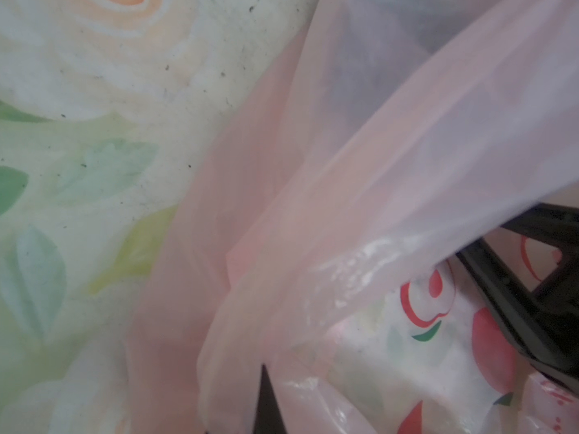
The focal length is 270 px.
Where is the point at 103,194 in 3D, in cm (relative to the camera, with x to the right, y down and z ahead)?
(-7.3, -0.8, 9.8)

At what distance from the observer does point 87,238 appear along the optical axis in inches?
3.75

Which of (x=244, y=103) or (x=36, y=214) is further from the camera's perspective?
(x=244, y=103)

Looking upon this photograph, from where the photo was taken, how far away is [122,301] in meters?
0.102

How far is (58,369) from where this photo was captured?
0.091 metres

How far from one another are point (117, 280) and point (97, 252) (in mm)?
13

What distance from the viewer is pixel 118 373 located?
0.330 feet

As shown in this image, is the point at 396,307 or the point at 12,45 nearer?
the point at 12,45

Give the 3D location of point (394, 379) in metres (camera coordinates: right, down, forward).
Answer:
(0.057, 0.086, 0.169)

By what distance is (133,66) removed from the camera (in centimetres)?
10.4

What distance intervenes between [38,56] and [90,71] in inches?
0.67

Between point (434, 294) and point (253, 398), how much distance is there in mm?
143

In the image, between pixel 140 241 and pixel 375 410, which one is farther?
pixel 375 410

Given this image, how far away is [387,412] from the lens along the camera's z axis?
0.167 metres

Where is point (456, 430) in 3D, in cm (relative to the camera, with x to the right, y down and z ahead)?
(9.9, 12.1, 18.8)

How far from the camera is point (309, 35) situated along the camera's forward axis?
0.475ft

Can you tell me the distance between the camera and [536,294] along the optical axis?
0.135m

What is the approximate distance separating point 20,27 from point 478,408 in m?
0.301

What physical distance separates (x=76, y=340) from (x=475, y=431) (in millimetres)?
233

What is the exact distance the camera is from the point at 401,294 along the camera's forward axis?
0.542 feet
